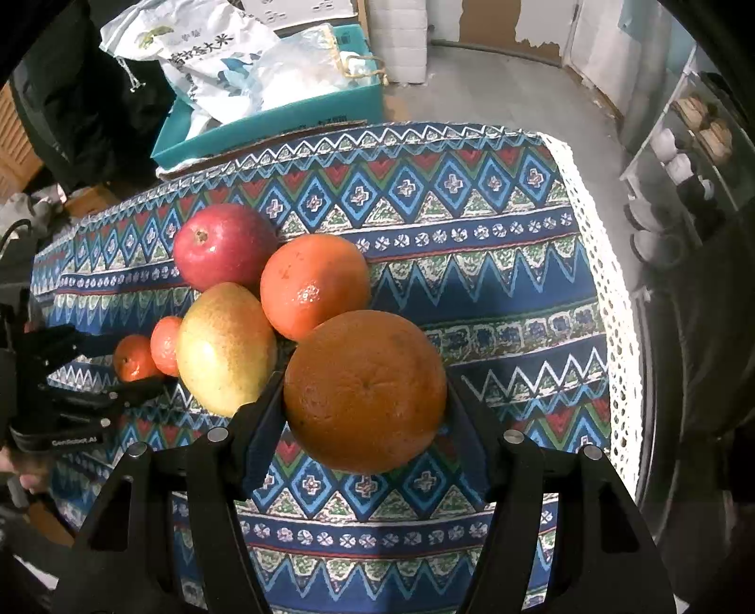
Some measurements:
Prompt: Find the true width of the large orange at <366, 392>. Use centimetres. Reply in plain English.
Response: The large orange at <366, 392> is approximately 5.7 cm in width.

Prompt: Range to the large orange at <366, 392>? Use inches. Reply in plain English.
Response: The large orange at <366, 392> has a depth from the camera of 3.3 in.

